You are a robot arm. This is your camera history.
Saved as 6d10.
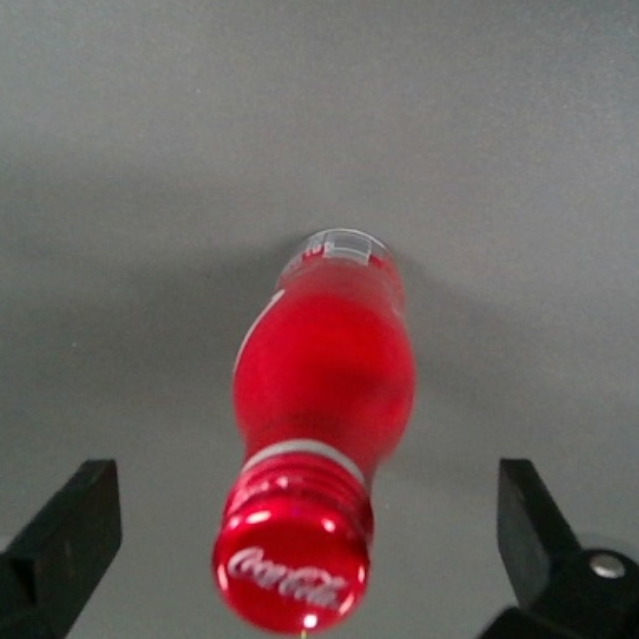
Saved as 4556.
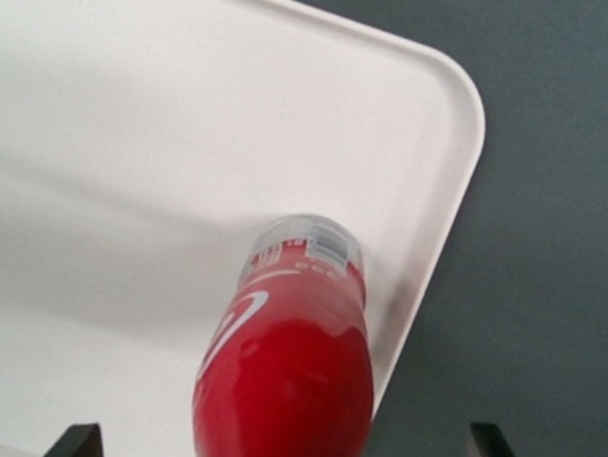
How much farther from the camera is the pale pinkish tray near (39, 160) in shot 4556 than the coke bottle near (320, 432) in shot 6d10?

5.4 inches

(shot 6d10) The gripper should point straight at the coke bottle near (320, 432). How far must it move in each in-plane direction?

Right: 0.2 inches, then up: 0.7 inches

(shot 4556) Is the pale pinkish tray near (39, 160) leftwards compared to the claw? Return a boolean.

True

